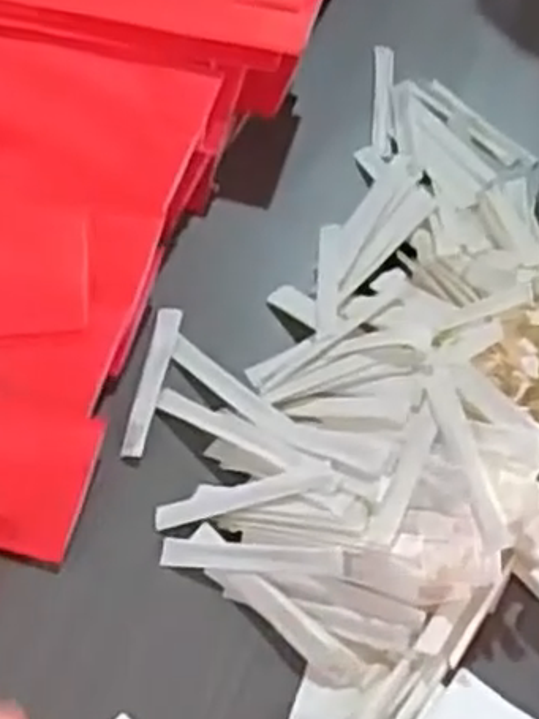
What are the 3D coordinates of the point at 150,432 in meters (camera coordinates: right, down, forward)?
(-0.060, 0.038, 0.520)

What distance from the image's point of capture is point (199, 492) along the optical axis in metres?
0.498

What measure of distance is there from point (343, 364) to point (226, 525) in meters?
0.100

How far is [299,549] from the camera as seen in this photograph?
1.537 ft

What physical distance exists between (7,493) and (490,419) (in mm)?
237

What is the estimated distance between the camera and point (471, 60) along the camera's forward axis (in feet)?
2.170

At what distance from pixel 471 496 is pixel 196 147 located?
10.21 inches

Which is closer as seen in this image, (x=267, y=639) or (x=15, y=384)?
(x=267, y=639)

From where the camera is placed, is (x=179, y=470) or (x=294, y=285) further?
(x=294, y=285)

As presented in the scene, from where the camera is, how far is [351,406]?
0.489 m

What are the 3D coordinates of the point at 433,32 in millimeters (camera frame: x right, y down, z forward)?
(108, -213, 670)

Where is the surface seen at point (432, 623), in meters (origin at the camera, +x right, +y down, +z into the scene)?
(0.074, 0.120, 0.447)

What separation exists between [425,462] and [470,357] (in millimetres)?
55

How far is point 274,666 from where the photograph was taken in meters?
0.454

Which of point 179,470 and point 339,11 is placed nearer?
point 179,470

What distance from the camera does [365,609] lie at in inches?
17.90

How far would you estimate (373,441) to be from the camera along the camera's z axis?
1.533 feet

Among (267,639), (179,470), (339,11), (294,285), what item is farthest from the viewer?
(339,11)

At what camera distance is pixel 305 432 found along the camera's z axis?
1.609 feet

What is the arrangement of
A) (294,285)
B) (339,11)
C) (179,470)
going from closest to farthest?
(179,470)
(294,285)
(339,11)

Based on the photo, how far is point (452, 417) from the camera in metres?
0.452

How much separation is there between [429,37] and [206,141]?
18.7cm

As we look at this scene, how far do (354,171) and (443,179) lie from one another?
0.054 metres
